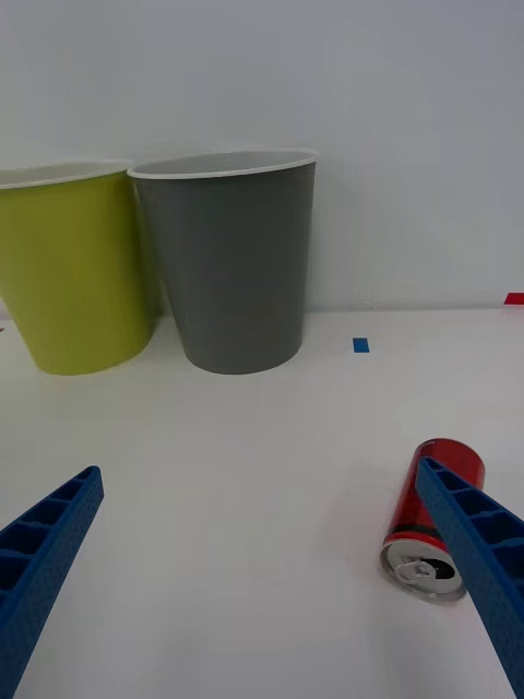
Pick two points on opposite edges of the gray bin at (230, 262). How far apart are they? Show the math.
Real size ≈ 28.3 cm
Edge pixels: (222, 153), (222, 374)
Apparent size = 374 − 153 = 221 px
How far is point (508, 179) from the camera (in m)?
0.537
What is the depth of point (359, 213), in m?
0.577
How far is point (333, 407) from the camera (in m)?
0.447
